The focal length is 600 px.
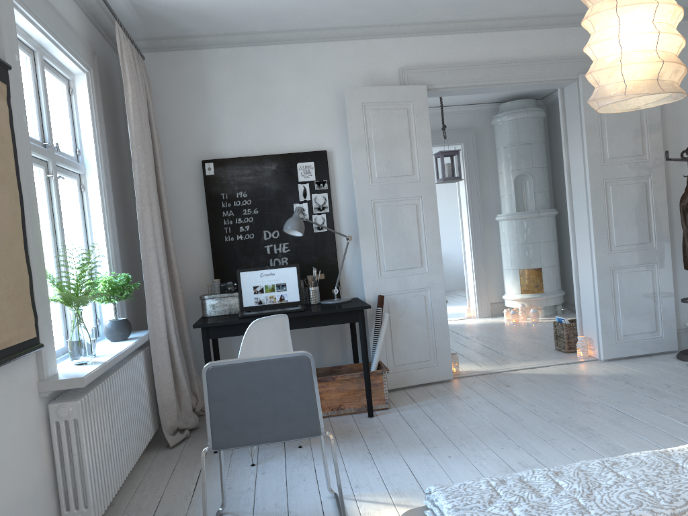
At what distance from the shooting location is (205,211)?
14.9 feet

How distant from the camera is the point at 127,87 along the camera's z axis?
11.8ft

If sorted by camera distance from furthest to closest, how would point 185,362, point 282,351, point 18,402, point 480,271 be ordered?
point 480,271
point 185,362
point 282,351
point 18,402

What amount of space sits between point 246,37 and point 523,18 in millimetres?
2174

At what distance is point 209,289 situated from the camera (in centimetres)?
433

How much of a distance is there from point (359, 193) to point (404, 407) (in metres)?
1.61

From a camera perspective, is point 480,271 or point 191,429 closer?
point 191,429

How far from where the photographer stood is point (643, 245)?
4.90 metres

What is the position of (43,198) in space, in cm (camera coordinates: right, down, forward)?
(-152, -36, 301)

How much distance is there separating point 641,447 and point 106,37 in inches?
164

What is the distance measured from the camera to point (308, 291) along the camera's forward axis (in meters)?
4.36

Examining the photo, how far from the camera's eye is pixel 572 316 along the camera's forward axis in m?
7.37

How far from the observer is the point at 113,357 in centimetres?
288

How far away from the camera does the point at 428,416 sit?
154 inches

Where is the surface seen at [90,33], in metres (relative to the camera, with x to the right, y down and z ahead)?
(-1.60, -1.49, 3.76)

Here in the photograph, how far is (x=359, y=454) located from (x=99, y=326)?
1.73 m

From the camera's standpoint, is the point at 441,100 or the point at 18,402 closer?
the point at 18,402

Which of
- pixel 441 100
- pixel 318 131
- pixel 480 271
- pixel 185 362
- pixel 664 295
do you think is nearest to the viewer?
pixel 185 362

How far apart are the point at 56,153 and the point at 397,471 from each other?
243cm

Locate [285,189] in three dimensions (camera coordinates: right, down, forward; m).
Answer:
(-0.45, -0.61, 4.56)

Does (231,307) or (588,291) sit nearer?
(231,307)

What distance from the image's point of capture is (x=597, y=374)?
454 cm

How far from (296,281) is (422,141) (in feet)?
4.91
